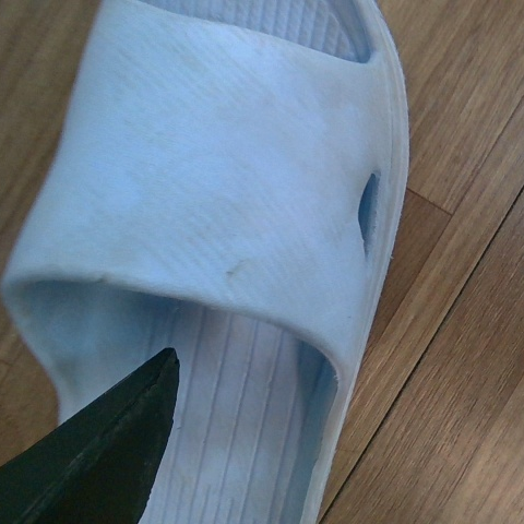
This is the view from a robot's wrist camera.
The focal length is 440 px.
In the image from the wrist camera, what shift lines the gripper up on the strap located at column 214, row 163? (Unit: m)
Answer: left 0.030, up 0.044
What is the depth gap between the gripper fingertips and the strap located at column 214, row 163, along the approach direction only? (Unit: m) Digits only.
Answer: 0.011
